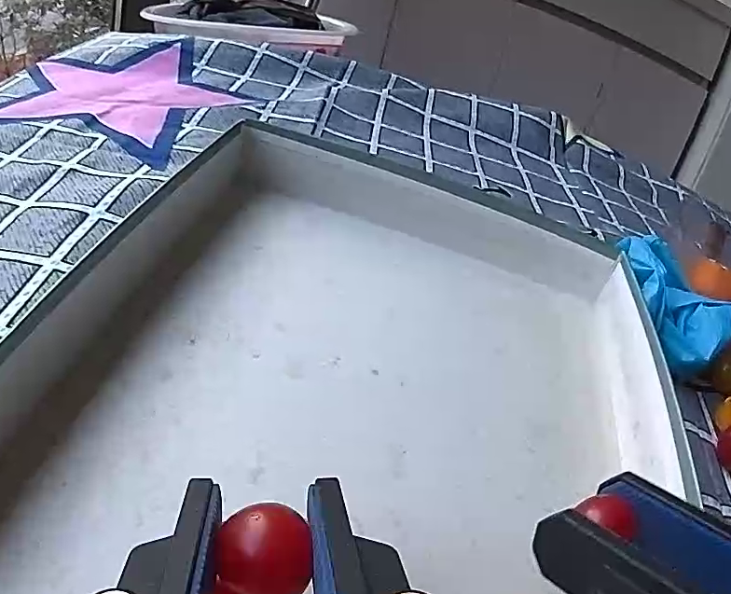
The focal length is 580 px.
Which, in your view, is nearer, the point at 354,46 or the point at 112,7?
the point at 112,7

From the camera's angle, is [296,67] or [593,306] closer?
[593,306]

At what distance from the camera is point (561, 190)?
42.6cm

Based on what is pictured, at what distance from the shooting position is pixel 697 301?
272mm

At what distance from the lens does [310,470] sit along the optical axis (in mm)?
163

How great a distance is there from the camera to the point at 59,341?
153mm

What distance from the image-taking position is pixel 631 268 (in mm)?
267

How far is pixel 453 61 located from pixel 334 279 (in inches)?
53.01

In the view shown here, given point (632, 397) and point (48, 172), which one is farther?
point (48, 172)

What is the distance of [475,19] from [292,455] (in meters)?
1.43

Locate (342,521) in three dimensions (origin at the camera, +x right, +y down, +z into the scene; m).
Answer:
(-0.003, 0.041, 0.100)

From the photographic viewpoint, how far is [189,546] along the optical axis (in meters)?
0.09

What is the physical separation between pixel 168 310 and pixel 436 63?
4.584 feet

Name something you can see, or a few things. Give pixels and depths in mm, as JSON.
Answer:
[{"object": "red cherry tomato", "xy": [264, 547], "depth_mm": 98}, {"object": "white tray", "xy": [444, 198], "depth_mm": 281}]

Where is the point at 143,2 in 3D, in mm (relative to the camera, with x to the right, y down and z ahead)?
(-422, -613, 1000)

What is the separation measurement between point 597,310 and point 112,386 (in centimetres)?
23.0

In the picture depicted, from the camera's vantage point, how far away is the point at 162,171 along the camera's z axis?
0.938ft

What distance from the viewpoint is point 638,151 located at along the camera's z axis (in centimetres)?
143.0
